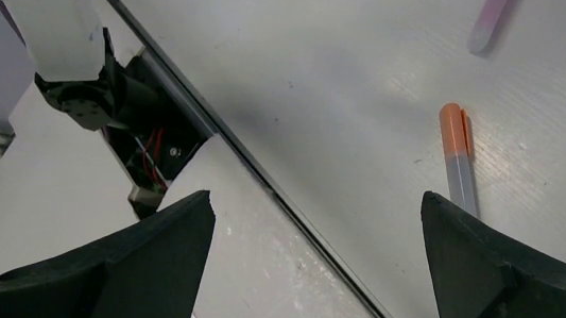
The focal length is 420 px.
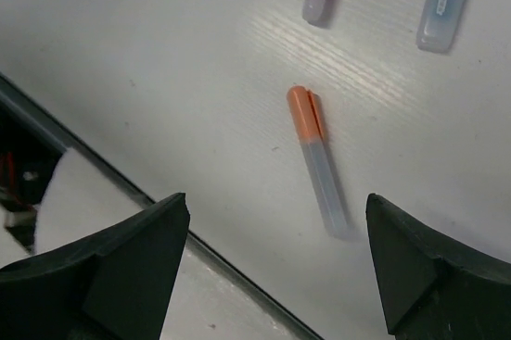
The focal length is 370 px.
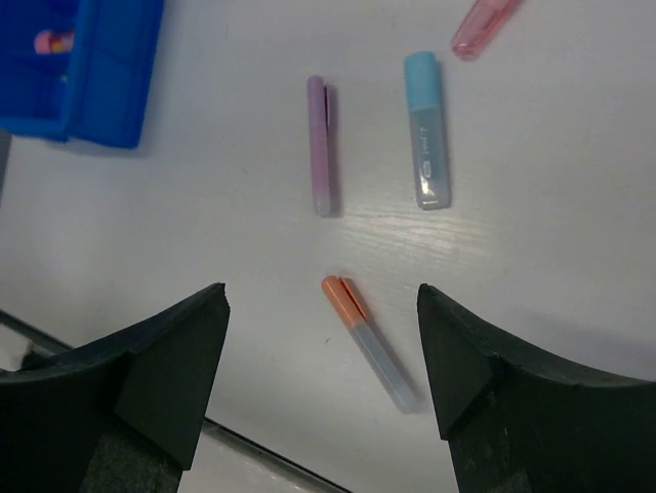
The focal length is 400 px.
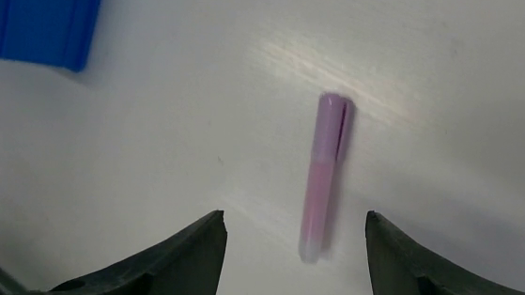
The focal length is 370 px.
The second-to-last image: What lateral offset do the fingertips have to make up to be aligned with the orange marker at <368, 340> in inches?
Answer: Right 1.1 in.
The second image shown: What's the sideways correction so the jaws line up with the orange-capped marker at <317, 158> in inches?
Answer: Right 1.0 in.
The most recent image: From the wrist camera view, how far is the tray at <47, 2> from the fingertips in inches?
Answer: Approx. 10.6 in.
